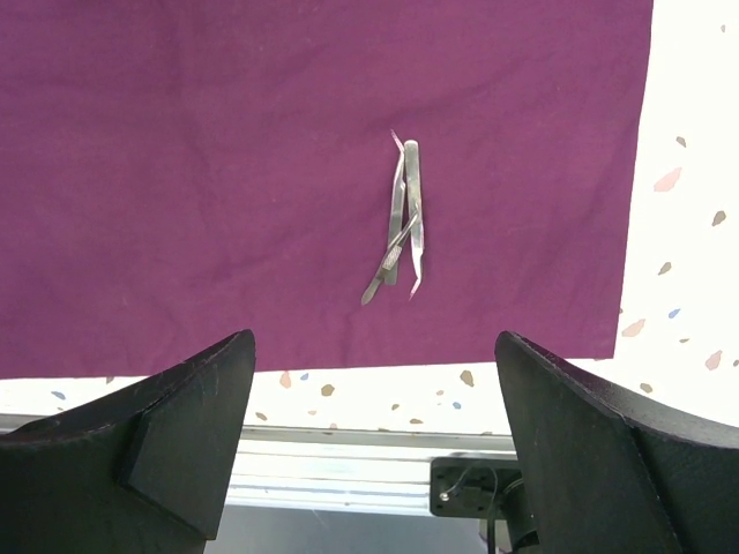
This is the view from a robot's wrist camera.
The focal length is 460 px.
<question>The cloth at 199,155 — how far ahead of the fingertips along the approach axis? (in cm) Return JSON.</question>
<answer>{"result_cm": 20.7}</answer>
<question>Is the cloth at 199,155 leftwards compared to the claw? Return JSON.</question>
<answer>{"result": true}</answer>
